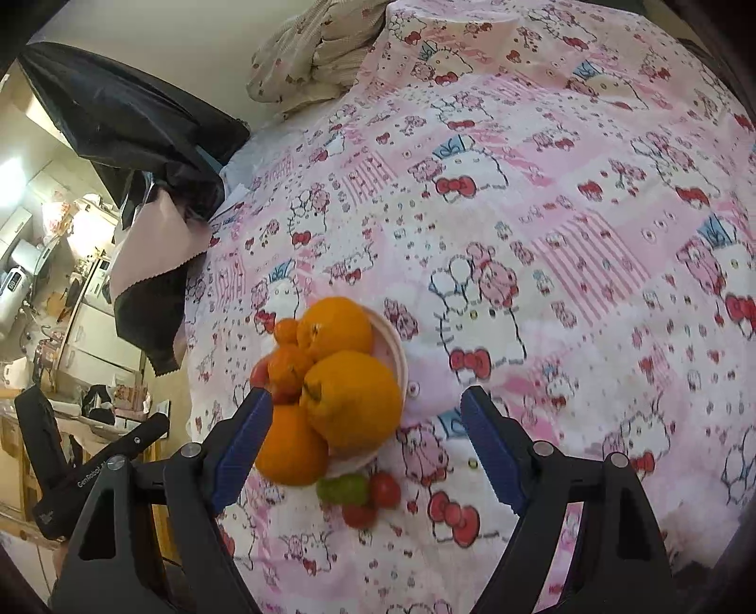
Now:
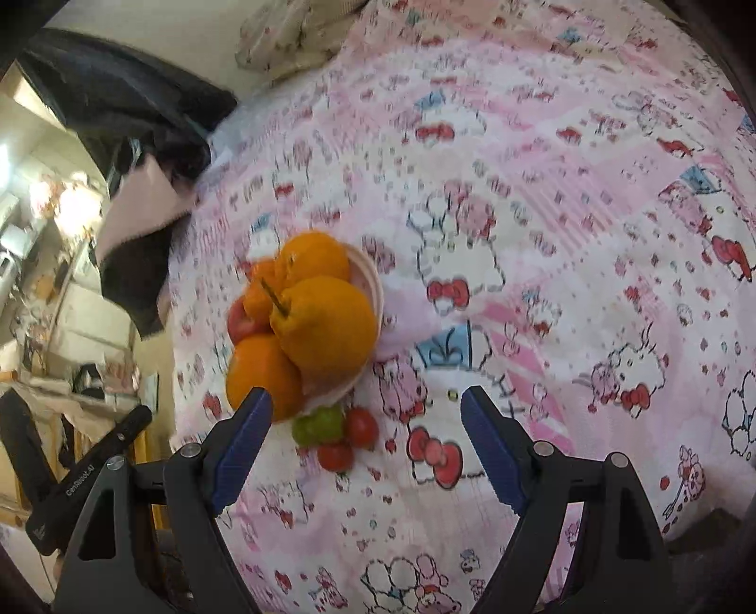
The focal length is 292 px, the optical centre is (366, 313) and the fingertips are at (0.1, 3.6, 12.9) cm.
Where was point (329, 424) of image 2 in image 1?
[353, 488]
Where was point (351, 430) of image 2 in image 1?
[375, 493]
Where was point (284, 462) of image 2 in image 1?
[307, 516]
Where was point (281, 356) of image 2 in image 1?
[308, 427]
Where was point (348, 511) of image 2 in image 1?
[371, 563]
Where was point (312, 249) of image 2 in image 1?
[335, 321]
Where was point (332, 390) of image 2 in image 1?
[356, 457]
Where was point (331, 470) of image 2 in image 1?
[354, 526]
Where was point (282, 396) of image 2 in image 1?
[308, 466]
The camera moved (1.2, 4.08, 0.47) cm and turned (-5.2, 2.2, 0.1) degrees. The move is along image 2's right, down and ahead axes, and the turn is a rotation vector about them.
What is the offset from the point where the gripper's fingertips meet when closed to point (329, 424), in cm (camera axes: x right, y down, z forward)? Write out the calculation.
Same point in image 1: (353, 488)
Lens distortion: too large to triangulate
Depth ~ 22.4 cm
Right of the camera ~ -3.0 cm
Down from the camera ~ 9.0 cm
From the fingertips = (right, down, depth) - fingertips = (-3.0, 9.0, 22.4) - (0.1, 3.6, 12.9) = (-3.1, 5.4, 9.5) cm
Is that point where the fingertips would close? no
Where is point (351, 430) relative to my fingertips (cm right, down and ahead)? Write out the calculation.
Same point in image 1: (375, 493)
Lens distortion: too large to triangulate
Depth ~ 23.0 cm
Right of the camera ~ -1.2 cm
Down from the camera ~ 9.8 cm
From the fingertips = (right, down, depth) - fingertips = (-1.2, 9.8, 23.0) - (0.1, 3.6, 12.9) = (-1.3, 6.2, 10.1) cm
Is that point where the fingertips would close? no
